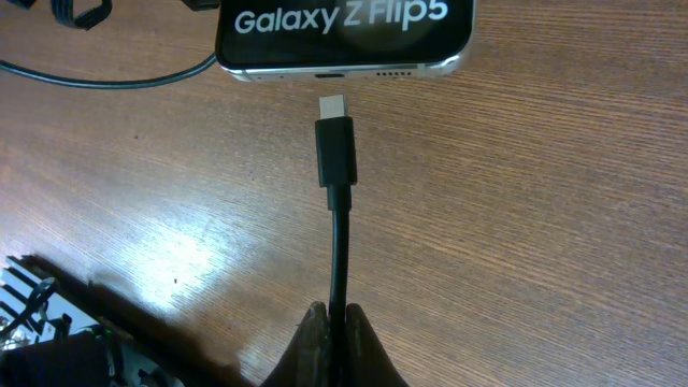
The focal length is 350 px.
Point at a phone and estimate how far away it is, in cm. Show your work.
Position in the image: (287, 39)
Edge pixels: (216, 40), (471, 40)
Size in pixels = 471 - 216 = 255 px
True size ≈ 6.9 cm
Depth = focal length · true size / size in pixels = 350 · 6.9 / 255 = 9.5 cm
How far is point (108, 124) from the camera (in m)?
0.369
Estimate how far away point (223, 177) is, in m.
0.297
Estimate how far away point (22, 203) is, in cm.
42.1
